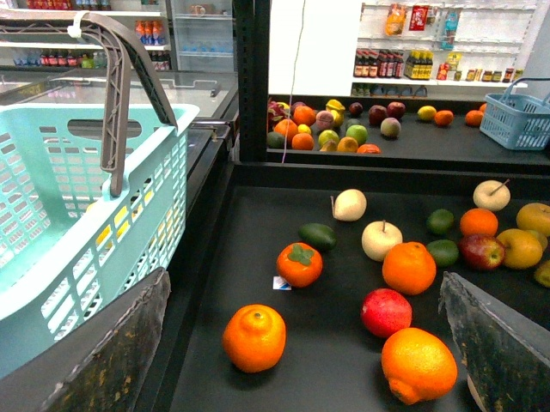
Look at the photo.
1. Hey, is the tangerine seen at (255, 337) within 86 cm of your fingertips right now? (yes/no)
Yes
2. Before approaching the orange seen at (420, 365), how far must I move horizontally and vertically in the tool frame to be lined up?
Right 17.8 cm, down 32.0 cm
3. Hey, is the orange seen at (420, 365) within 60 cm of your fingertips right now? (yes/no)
Yes
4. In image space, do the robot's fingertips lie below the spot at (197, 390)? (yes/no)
No
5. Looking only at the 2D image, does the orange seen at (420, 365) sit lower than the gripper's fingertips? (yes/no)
Yes
